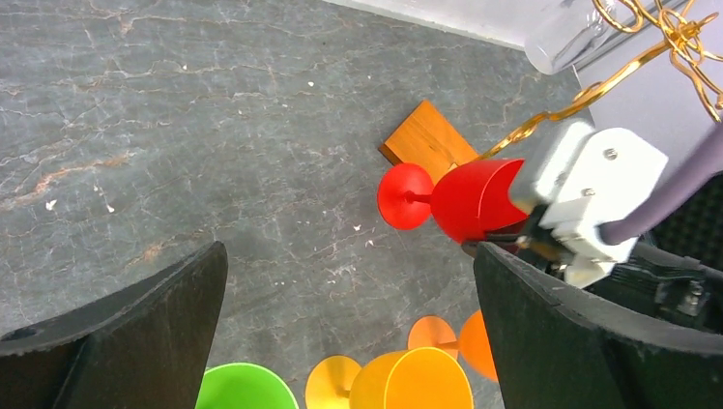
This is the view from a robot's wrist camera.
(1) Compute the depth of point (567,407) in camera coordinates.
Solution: In this image, the depth of point (567,407) is roughly 0.086 metres.
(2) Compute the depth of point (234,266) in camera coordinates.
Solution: In this image, the depth of point (234,266) is roughly 0.436 metres.
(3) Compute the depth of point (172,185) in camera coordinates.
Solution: In this image, the depth of point (172,185) is roughly 0.431 metres.
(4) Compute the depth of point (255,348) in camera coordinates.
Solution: In this image, the depth of point (255,348) is roughly 0.419 metres.
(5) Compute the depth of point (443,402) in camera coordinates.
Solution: In this image, the depth of point (443,402) is roughly 0.341 metres.
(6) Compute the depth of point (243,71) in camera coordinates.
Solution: In this image, the depth of point (243,71) is roughly 0.513 metres.
